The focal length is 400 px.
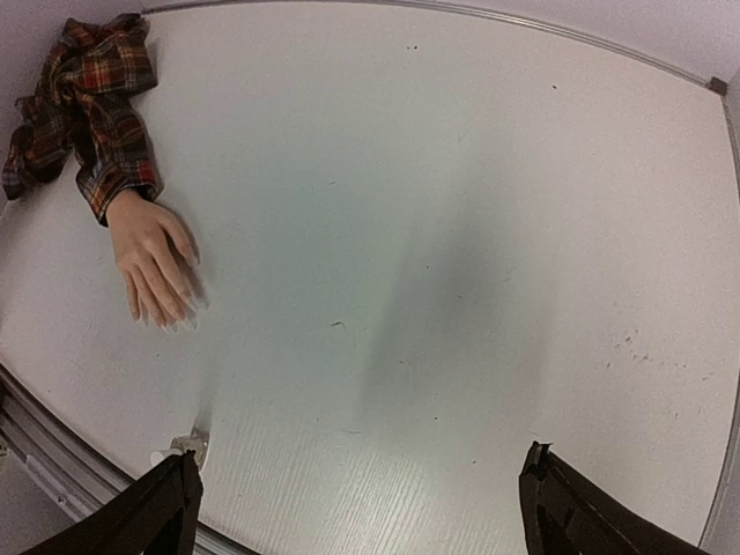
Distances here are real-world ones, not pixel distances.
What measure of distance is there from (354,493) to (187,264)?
28.4 centimetres

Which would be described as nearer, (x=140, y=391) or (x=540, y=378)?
(x=540, y=378)

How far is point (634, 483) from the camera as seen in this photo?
272mm

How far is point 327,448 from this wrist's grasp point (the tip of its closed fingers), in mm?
255

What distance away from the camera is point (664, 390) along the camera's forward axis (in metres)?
0.29

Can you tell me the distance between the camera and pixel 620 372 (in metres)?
0.31

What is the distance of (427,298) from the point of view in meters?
0.36

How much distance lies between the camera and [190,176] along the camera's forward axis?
44.5 centimetres

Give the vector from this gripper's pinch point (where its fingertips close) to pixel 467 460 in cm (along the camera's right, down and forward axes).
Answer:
(8.8, 10.4, 21.3)

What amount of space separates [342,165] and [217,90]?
0.792 feet

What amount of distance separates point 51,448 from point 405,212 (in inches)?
19.64

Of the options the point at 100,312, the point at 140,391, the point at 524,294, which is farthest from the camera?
the point at 100,312

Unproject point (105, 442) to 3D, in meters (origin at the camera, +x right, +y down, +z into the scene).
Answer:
(-0.285, 0.183, 0.355)

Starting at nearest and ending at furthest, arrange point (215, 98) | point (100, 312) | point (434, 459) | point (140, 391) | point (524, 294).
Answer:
point (434, 459) → point (524, 294) → point (140, 391) → point (100, 312) → point (215, 98)

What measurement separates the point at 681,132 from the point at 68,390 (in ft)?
2.72

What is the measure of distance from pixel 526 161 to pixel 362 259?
204 mm

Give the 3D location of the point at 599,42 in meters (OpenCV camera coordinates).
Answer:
(0.350, -0.347, 0.443)

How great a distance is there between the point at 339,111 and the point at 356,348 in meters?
0.27

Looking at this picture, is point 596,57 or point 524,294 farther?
point 596,57

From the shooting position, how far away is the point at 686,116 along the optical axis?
37.6cm

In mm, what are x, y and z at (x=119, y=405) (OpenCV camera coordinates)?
(-265, 139, 366)

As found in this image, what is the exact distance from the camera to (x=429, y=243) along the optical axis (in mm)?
372

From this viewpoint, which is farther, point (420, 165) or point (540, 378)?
point (420, 165)

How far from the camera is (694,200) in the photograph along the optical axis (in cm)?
34.2

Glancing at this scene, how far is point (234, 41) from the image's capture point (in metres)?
0.53

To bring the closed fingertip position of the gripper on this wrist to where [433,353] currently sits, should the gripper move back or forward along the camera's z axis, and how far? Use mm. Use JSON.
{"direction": "forward", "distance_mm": 246}

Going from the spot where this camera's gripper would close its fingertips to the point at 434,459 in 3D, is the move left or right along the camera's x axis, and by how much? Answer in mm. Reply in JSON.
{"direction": "right", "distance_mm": 59}
